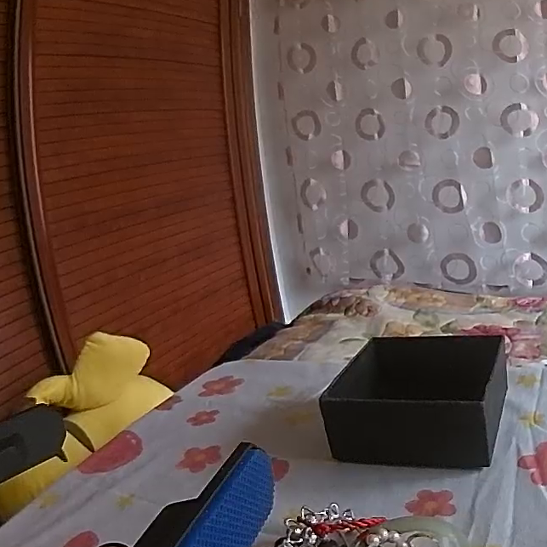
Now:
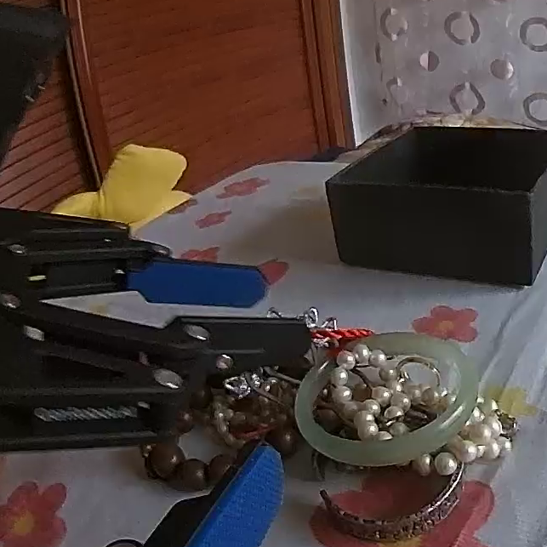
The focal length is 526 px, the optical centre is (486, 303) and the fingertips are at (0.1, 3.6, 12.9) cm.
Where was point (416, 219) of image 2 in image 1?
[394, 428]
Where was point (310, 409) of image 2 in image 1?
out of view
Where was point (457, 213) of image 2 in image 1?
[426, 421]
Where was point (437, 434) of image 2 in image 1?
out of view
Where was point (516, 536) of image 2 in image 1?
out of view
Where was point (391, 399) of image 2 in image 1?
out of view
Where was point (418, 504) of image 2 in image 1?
out of view
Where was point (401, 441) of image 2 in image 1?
out of view
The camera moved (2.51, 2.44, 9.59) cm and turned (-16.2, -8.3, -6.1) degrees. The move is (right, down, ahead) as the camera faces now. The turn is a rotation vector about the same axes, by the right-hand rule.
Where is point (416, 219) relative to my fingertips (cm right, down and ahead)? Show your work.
In image 1: (394, 428)
Lens distortion: small
With the camera's turn undone = (394, 428) rotated by (16.2, 8.3, 6.1) degrees = (468, 270)
Parallax in x = 468 - 416 = 52 px
Pixels from centre = 468 - 486 = -18 px
Depth = (focal length * move right - pixels from centre * move ahead) / parallax = (526 * 2.51 - (-18) * 9.59) / 52 = (1320.26 - (-172.62)) / 52 = 1492.88 / 52 = 28.7 cm
Right of the camera = (x - centre x) * depth / focal length = (416 - 486) * 28.7 / 526 = -3.8 cm
Down from the camera = (y - centre y) * depth / focal length = (219 - 303) * 28.7 / 526 = -4.6 cm
From the fingertips = (right, down, depth) - fingertips = (-3.8, -4.6, 28.7) - (0.1, 3.6, 12.9) = (-3.9, -8.2, 15.8) cm
Would closing now pinch that exact spot? no
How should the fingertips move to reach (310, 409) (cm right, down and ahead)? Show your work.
In image 1: out of view, so can't triangulate
Depth ~ 18.8 cm
Right of the camera ~ -6.7 cm
Down from the camera ~ 4.0 cm
From the fingertips = (right, down, depth) - fingertips = (-6.7, 4.0, 18.8) - (0.1, 3.6, 12.9) = (-6.8, 0.4, 5.9) cm
Would closing now pinch that exact spot? no
